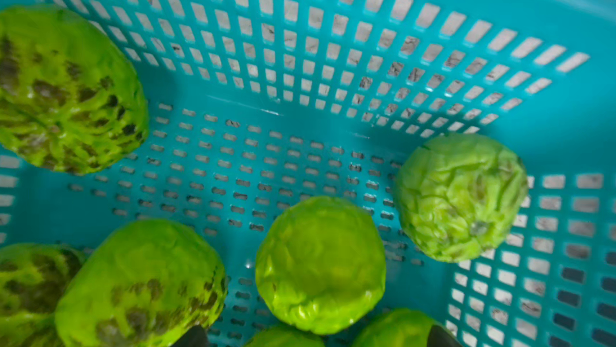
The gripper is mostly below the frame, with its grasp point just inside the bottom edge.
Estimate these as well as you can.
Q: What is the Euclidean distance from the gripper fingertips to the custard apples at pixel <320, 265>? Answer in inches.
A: The gap is 1.2 inches.
